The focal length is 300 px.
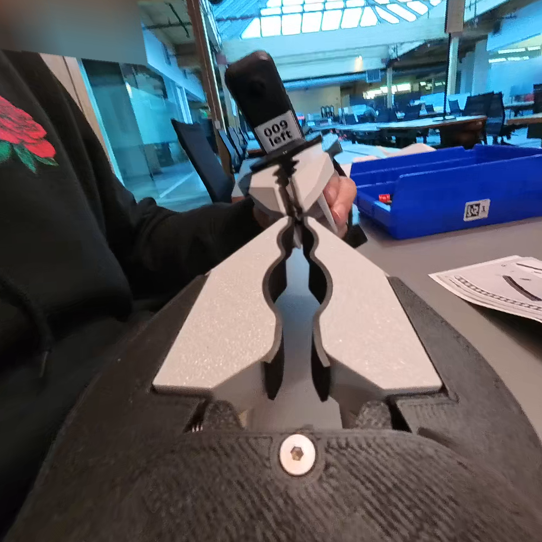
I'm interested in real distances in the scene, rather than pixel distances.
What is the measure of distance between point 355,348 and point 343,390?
1.0cm

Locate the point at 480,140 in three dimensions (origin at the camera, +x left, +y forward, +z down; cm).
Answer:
(-249.0, 321.4, -154.8)

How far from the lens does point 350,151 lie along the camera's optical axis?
1526 millimetres

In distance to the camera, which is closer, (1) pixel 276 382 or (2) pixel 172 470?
(2) pixel 172 470

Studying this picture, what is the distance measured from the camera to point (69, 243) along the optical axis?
0.26 m

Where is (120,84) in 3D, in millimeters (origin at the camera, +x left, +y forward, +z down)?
(2305, 4656, -2914)

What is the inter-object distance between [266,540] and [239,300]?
5.2 cm

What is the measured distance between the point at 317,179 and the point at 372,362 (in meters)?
0.13

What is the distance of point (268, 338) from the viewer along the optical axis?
76mm

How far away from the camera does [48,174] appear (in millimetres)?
257

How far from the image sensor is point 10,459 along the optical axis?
0.544 feet

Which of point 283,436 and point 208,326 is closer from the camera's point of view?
point 283,436

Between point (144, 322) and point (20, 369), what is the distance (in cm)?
11.3

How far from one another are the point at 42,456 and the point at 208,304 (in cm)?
15.6

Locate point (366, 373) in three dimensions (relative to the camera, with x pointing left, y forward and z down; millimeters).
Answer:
(-22, 67, 22)

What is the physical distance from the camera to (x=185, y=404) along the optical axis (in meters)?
0.07

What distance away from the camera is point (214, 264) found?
1.202 feet

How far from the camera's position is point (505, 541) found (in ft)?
0.14

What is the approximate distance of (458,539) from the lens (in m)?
0.04

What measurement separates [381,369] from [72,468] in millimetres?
60
